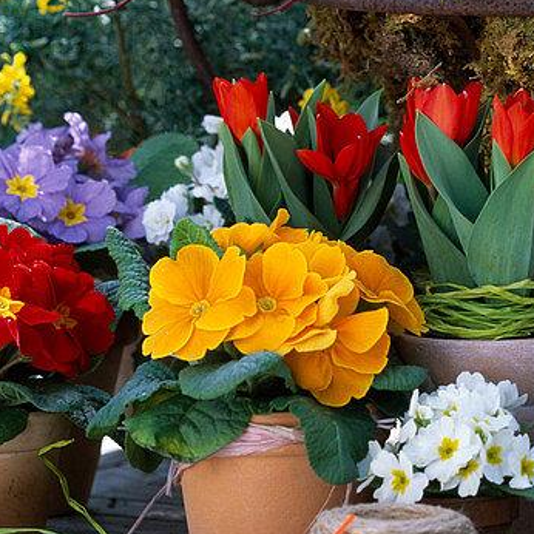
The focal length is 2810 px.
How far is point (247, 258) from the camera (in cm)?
148.1
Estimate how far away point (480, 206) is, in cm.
155.8
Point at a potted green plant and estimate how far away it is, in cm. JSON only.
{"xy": [496, 267], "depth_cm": 152.0}
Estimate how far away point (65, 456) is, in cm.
163.1
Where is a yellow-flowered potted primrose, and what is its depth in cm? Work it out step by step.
Pixel: (258, 346)
Opposite edges: (99, 414), (422, 323)
Size in the image = sqrt((422 - 99)**2 + (414 - 323)**2) = 336 px
True size ~ 17.4 cm
Depth = focal length * true size / size in the image = 2810 * 17.4 / 336 = 145.5 cm
